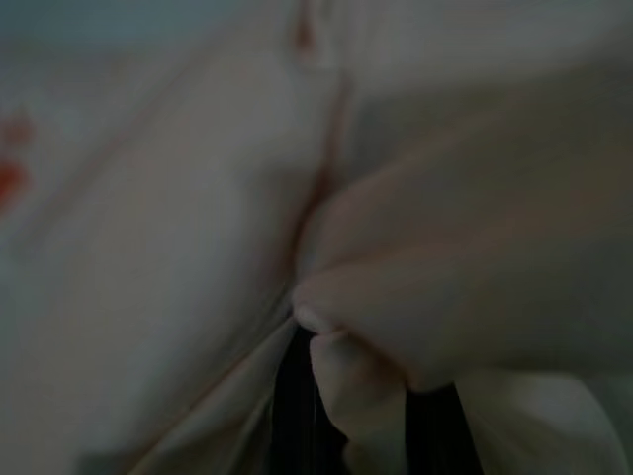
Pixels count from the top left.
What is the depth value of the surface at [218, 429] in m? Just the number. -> 0.077
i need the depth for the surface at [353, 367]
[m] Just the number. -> 0.069
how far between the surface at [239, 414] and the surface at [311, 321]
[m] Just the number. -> 0.024
